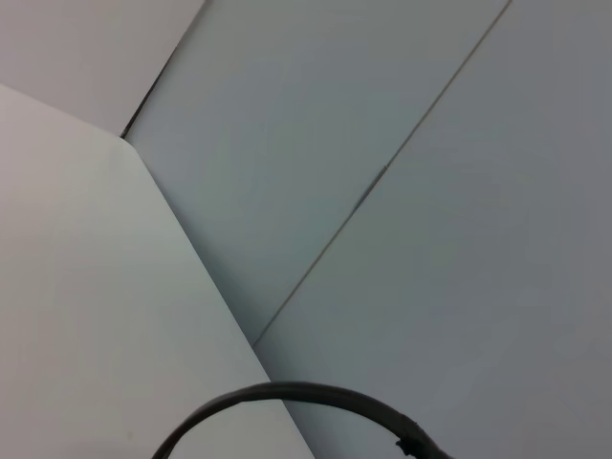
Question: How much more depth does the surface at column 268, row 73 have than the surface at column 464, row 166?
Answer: 18.9 cm

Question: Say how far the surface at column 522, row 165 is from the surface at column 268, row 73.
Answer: 32.5 cm

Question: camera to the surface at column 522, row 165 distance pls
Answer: 42.3 cm

